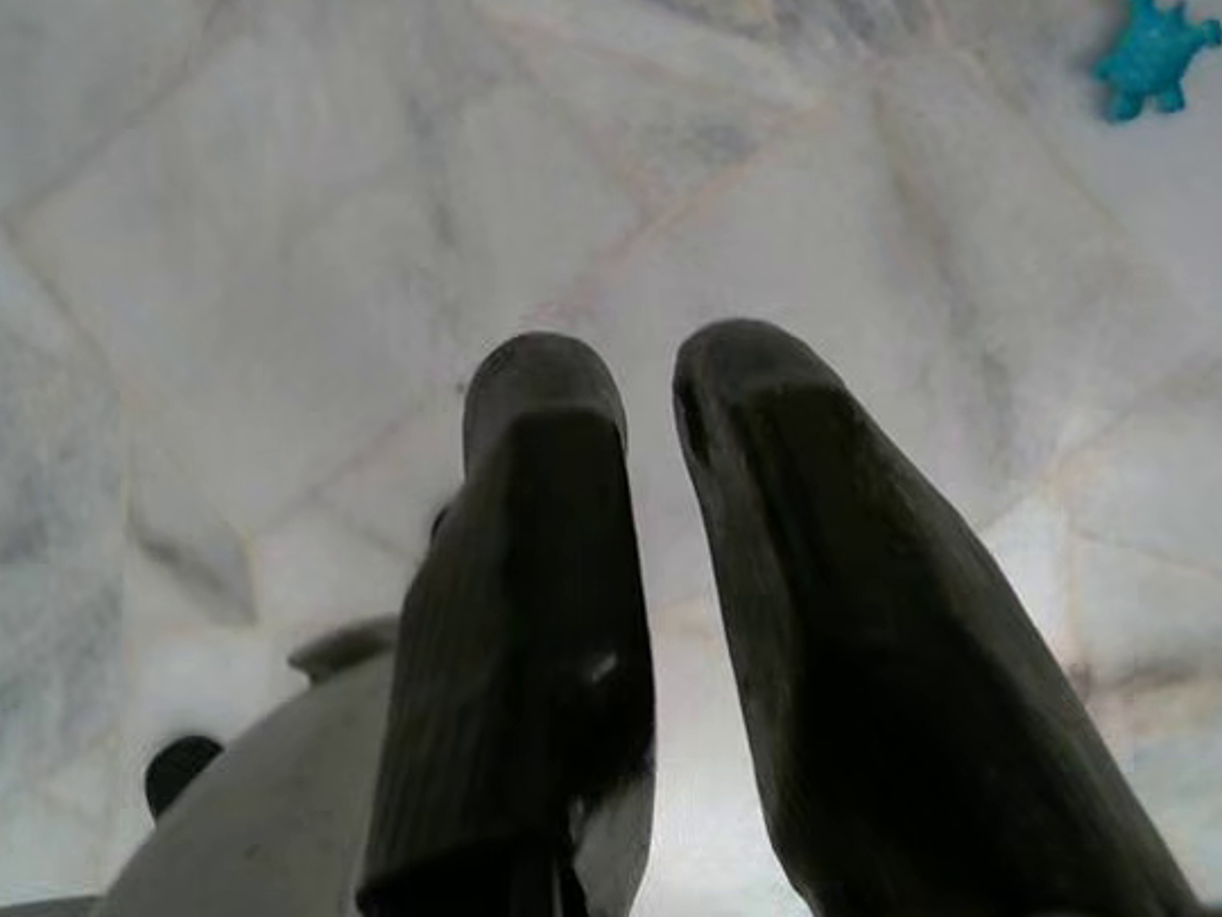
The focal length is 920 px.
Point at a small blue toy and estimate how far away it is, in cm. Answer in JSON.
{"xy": [1148, 50], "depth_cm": 61.4}
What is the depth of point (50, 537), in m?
0.66
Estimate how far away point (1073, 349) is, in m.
0.63
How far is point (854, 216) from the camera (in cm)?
63.9
